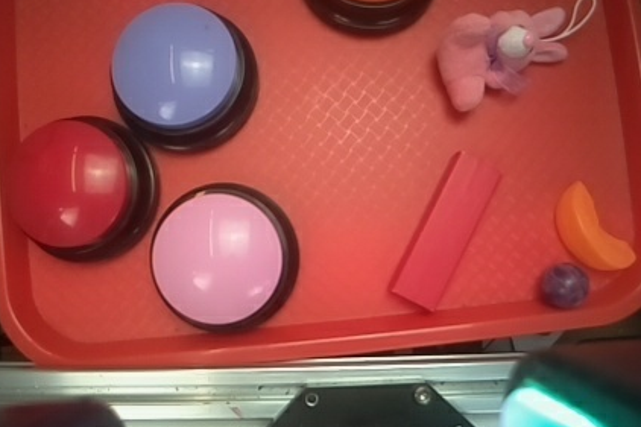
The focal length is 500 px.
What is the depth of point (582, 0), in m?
0.30
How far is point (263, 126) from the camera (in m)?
0.30
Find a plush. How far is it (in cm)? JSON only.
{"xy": [495, 52], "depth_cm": 27.9}
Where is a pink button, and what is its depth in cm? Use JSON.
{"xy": [221, 260], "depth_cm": 26.7}
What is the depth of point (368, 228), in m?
0.30
